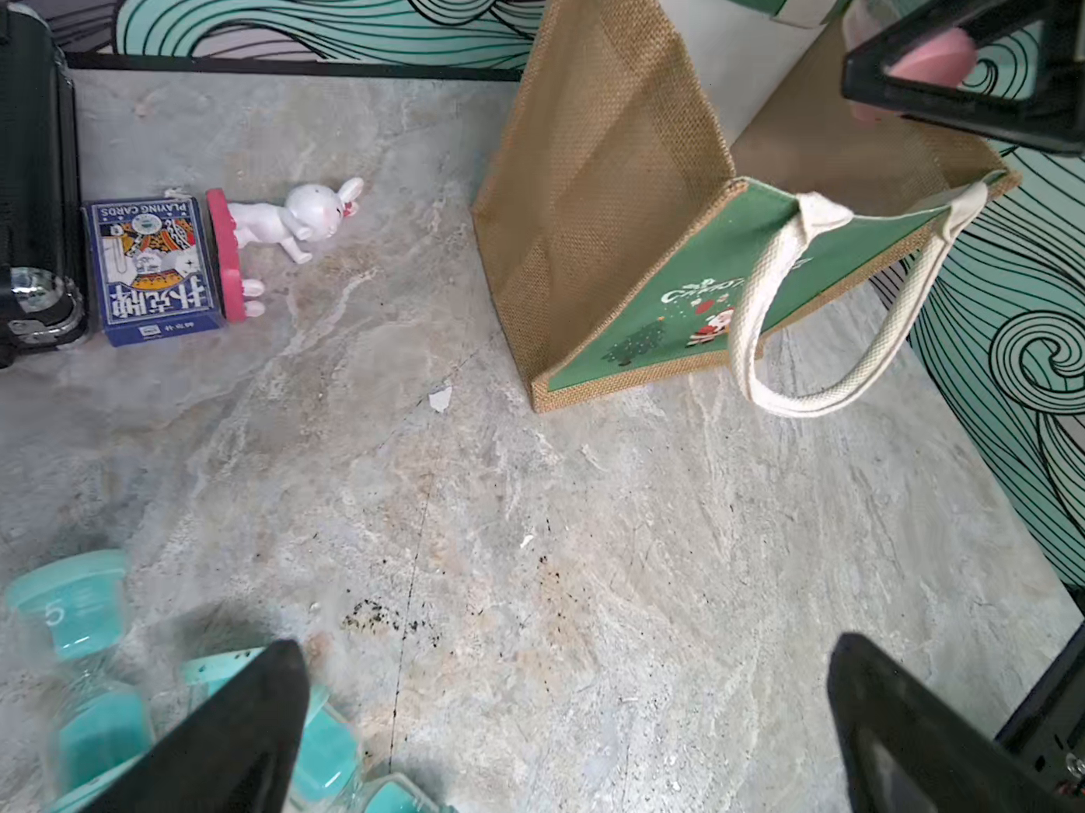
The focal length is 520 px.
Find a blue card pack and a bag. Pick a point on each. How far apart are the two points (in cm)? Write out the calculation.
Blue card pack: pixel (159, 297), depth ≈ 32.2 cm
Bag: pixel (651, 244), depth ≈ 27.3 cm
Offset in the image plane ≈ 29.6 cm
Depth offset = 32.2 - 27.3 = 4.9 cm
Distance = √(offset in the image plane² + depth offset²) = √(29.6² + 4.9²) = 30.0 cm
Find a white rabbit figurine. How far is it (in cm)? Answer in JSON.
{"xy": [315, 209], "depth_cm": 36.6}
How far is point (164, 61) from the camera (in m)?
0.430
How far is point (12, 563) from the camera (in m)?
0.262
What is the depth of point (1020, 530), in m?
0.559
